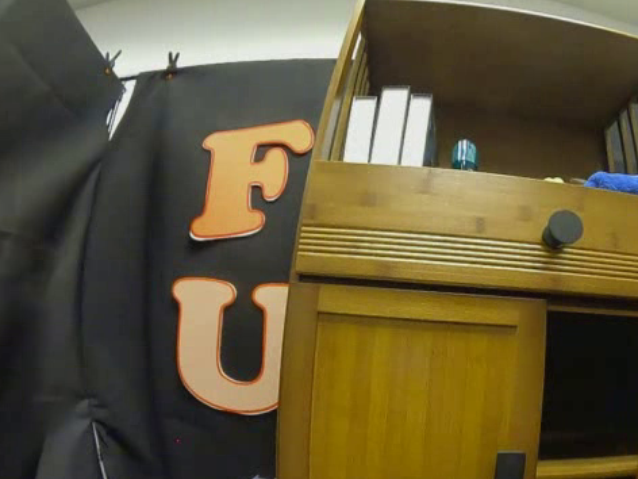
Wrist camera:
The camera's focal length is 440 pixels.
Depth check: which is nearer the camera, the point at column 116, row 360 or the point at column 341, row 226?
The point at column 341, row 226
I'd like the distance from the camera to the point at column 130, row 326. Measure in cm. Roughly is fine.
94 centimeters
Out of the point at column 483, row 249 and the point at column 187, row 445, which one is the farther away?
The point at column 187, row 445
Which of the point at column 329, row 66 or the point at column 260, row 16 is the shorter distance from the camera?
The point at column 329, row 66
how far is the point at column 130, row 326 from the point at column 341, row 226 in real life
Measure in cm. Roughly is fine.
70 centimeters
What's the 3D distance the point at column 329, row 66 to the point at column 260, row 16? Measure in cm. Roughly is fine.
116 centimeters
